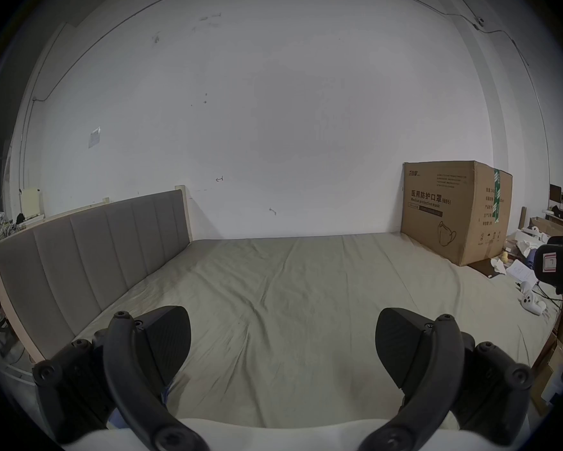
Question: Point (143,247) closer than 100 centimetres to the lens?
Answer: yes

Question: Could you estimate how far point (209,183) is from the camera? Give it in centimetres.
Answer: 110.2

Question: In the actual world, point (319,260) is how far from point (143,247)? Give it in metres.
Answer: 0.813

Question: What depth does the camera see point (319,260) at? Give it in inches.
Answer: 31.7

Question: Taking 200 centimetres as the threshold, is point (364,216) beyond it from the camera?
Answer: no

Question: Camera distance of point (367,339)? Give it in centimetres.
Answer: 35.0

